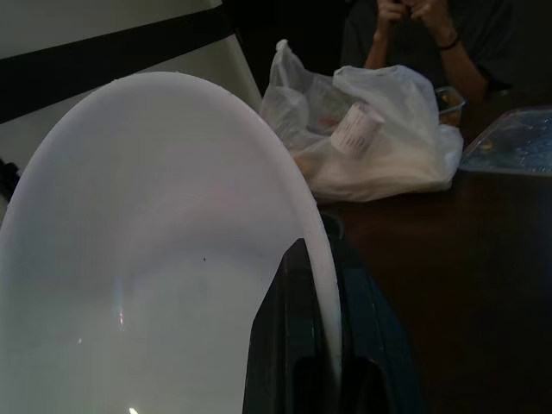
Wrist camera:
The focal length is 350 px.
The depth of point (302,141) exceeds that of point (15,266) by 33.0 cm.
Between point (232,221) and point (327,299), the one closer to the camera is point (327,299).
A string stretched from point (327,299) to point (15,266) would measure 12.9 cm.
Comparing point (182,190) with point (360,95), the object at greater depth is point (360,95).
